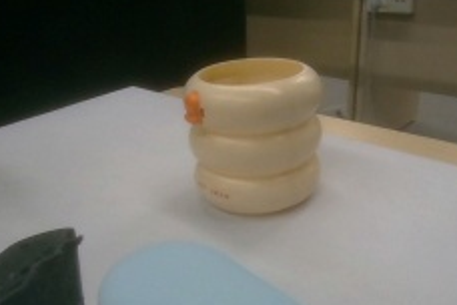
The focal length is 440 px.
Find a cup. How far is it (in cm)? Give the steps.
Pixel: (255, 139)
Opposite edges: (191, 136), (319, 136)
Apparent size = 319 − 191 = 128 px
Actual size ≈ 9.5 cm
Depth = focal length × actual size ÷ apparent size = 440 × 9.5 ÷ 128 = 32.7 cm
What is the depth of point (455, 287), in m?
0.26
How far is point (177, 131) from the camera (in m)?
0.51
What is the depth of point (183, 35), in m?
1.47
